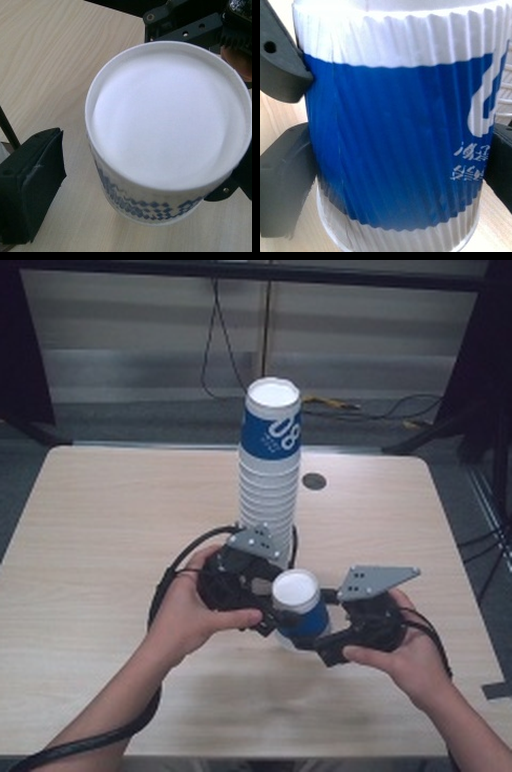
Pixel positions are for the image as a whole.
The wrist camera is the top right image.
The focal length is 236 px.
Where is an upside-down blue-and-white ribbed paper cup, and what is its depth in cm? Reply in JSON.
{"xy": [396, 128], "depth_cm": 5.7}
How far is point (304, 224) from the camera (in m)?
0.184
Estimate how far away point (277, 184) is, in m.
0.062
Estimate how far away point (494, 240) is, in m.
0.171
